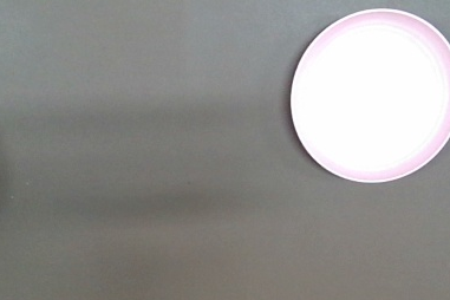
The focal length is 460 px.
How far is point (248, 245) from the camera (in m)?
0.598
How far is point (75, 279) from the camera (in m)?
0.617
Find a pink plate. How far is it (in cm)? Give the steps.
Pixel: (376, 96)
Edge pixels: (376, 10), (376, 182)
Apparent size = 182 - 10 = 172 px
Real size ≈ 19.6 cm
Depth = focal length · real size / apparent size = 460 · 19.6 / 172 = 52.4 cm
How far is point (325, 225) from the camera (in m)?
0.588
